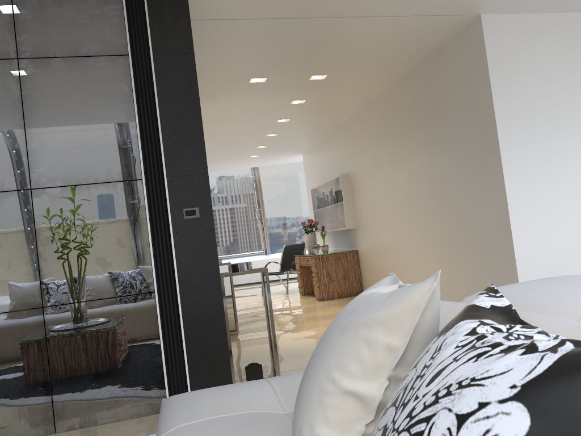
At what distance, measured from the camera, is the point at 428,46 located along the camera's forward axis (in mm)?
5310

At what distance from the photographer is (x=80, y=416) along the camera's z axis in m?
3.28

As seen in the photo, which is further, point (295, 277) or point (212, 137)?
point (295, 277)

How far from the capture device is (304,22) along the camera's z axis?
4.36 meters

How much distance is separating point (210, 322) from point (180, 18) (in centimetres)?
217

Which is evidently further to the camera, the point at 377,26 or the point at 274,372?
the point at 377,26

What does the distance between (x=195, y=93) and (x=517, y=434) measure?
3.39 m

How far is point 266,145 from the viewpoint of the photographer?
9592 millimetres

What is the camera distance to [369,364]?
98 centimetres

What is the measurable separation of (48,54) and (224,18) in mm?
1396

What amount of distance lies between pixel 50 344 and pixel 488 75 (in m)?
4.22

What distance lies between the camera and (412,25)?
4699 millimetres

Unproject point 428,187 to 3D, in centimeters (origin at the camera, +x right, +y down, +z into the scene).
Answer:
(162, -36, 592)

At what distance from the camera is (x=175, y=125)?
354 cm

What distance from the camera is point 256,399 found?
1867 mm

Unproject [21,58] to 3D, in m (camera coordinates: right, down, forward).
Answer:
(-1.79, -1.06, 3.36)

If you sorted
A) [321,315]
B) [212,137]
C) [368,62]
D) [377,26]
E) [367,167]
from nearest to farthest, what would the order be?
[377,26] < [368,62] < [321,315] < [367,167] < [212,137]

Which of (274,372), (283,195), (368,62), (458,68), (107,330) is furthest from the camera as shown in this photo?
(283,195)

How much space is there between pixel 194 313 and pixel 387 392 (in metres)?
2.68

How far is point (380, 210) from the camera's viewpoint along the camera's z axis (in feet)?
24.0

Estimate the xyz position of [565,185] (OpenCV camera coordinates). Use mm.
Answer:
(2575, -300, 4713)

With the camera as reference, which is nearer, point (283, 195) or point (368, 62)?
point (368, 62)

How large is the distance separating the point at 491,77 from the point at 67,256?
3877 millimetres
